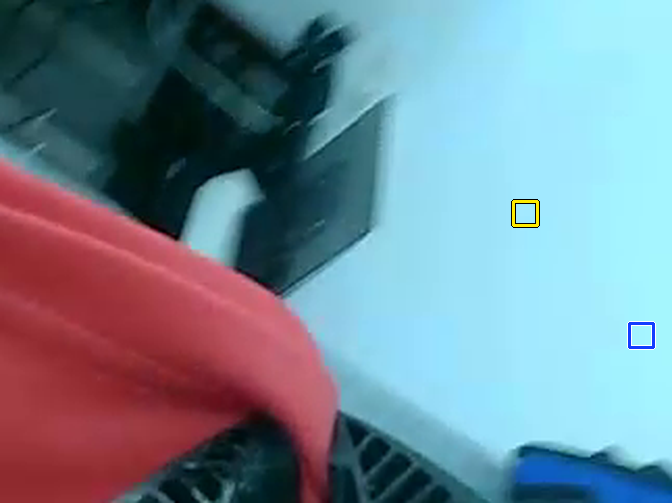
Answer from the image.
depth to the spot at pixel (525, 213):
81 cm.
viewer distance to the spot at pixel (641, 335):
65 cm.
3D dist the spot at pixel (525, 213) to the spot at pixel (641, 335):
19 cm.
